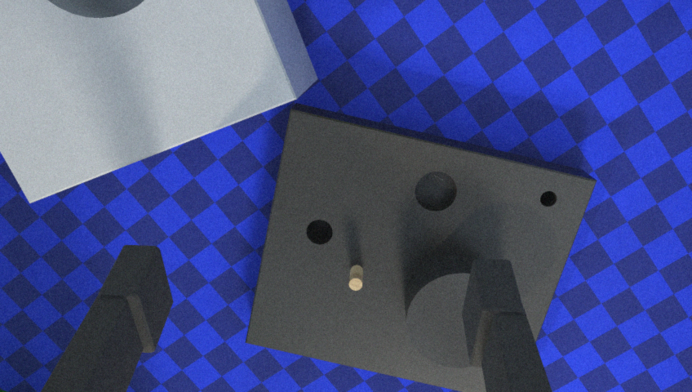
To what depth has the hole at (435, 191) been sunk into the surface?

approximately 5 mm

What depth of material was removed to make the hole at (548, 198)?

approximately 8 mm

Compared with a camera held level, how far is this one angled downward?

approximately 72 deg

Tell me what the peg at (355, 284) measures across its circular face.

approximately 4 mm

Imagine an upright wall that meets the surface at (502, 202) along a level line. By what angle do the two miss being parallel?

approximately 90 deg

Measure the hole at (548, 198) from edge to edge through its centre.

approximately 5 mm

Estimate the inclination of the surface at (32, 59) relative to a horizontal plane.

approximately 0 deg

